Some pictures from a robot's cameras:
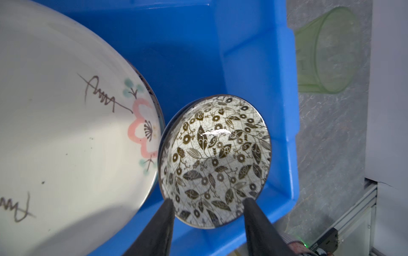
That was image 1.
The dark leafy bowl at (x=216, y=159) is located 9.4 centimeters from the end effector's fingertips.
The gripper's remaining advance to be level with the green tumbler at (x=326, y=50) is 10.5 centimeters.
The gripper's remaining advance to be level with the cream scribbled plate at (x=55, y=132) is 4.8 centimeters.
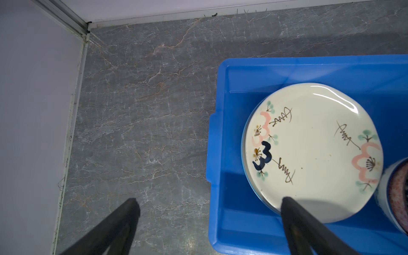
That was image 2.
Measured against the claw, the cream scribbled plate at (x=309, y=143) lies right.
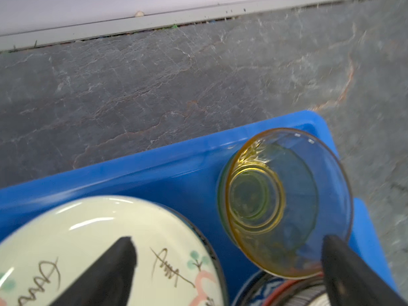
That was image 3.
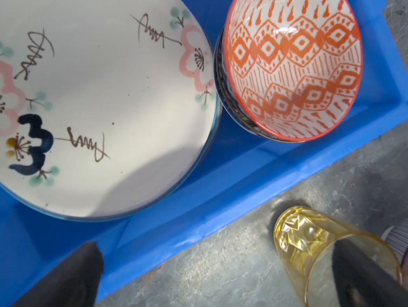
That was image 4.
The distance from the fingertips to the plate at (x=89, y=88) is 17.7 centimeters.
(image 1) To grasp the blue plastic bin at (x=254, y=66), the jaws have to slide right.
